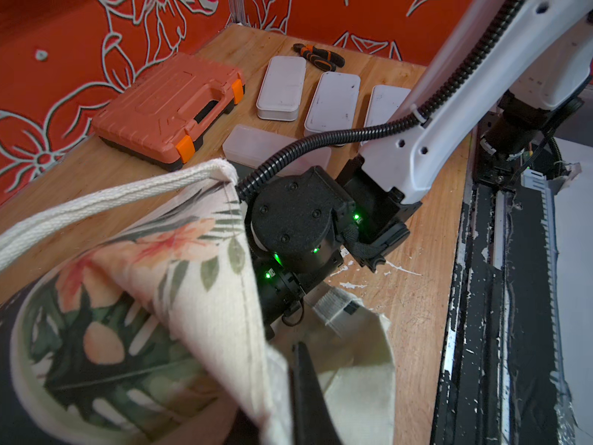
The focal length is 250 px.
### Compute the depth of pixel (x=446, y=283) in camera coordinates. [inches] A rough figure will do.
Close to 14 inches.

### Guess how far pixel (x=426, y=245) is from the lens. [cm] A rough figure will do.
It's roughly 39 centimetres from the lens.

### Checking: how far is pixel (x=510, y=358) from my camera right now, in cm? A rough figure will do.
It's roughly 32 centimetres from the lens.

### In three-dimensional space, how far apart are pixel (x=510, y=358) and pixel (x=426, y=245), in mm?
Best guess: 152 millimetres.

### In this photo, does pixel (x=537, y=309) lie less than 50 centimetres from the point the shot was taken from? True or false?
True.

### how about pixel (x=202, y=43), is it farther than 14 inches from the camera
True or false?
True.

